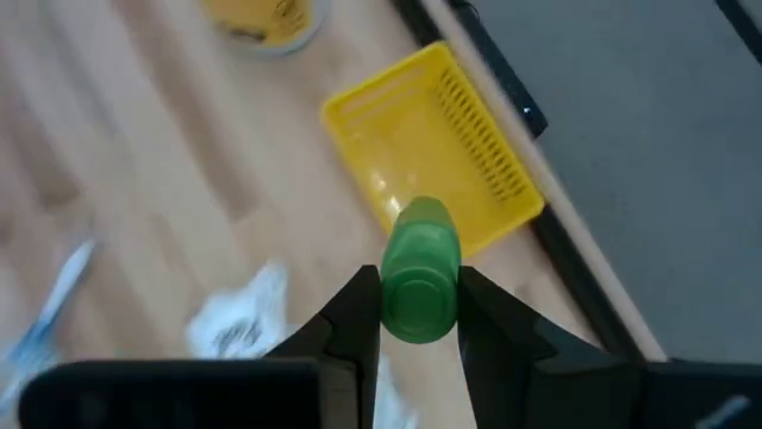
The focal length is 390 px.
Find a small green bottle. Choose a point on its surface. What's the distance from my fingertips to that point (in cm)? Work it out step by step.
Where the fingertips would meet: pixel (418, 282), depth ≈ 10.9 cm
Small green bottle: pixel (419, 277), depth ≈ 9.7 cm
Ahead = object depth - fingertip depth = 9.7 - 10.9 = -1.2 cm
Right of the fingertips ≈ -0.1 cm
Down from the fingertips ≈ -0.3 cm
Total distance = √(ahead² + right² + down²) = √((-1.2)² + (-0.1)² + (-0.3)²) = 1.2 cm
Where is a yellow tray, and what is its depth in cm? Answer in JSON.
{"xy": [443, 155], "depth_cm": 34.3}
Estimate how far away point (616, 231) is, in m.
1.216
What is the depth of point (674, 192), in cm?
123.9
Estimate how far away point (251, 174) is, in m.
0.336
